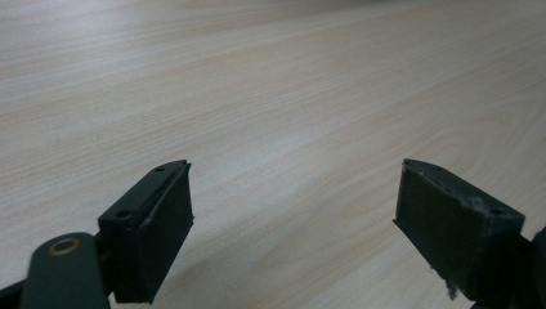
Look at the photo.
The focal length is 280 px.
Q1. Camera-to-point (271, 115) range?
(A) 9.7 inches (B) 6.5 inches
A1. B

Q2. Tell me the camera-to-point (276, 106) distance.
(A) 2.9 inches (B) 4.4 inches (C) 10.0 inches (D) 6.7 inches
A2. D

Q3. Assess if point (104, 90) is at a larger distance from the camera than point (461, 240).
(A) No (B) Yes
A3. B

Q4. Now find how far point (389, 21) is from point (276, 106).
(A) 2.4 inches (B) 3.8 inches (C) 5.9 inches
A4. C

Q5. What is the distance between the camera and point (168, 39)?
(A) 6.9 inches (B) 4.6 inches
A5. A

